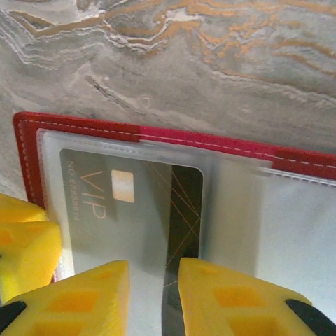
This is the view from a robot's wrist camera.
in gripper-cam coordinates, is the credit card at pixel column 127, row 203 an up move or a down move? Up
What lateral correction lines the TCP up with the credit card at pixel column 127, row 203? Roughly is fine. 0.01 metres left
